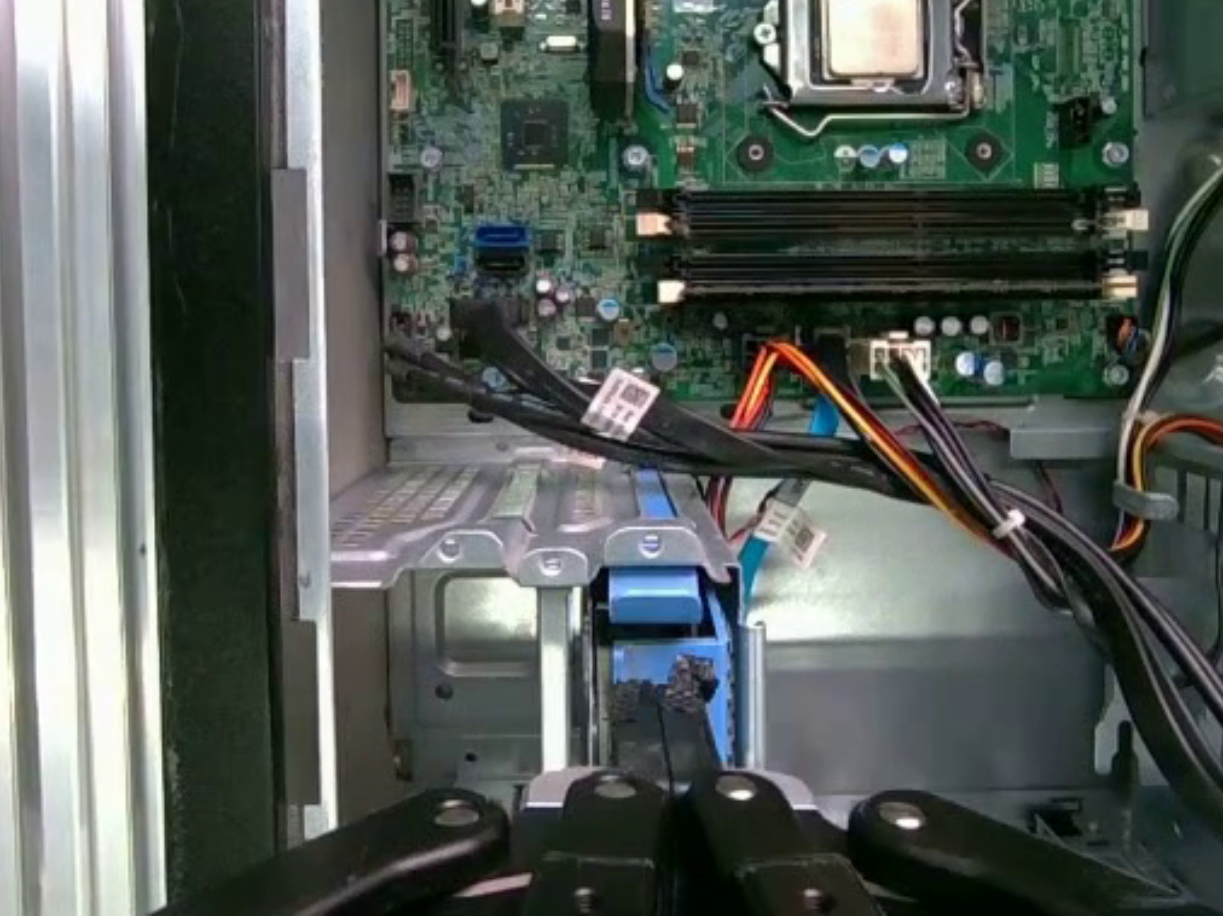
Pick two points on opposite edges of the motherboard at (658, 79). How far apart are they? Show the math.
True size ~ 24.4 cm
Opposite edges: (385, 79), (1137, 79)
Size in the image = 1137 - 385 = 752 px
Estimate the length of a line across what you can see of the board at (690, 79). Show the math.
True size ~ 24.4 cm
Opposite edges: (385, 79), (1137, 79)
Size in the image = 1137 - 385 = 752 px
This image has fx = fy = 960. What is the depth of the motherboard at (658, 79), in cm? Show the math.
Distance = focal length * true size / size in the image = 960 * 24.4 / 752 = 31.1 cm
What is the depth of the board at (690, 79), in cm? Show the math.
Distance = focal length * true size / size in the image = 960 * 24.4 / 752 = 31.1 cm
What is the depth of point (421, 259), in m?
0.308
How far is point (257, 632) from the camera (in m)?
0.155
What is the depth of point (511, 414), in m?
0.257
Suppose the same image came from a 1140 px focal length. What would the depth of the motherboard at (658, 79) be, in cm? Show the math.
Distance = focal length * true size / size in the image = 1140 * 24.4 / 752 = 37.0 cm
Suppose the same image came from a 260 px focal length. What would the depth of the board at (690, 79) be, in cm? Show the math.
Distance = focal length * true size / size in the image = 260 * 24.4 / 752 = 8.4 cm
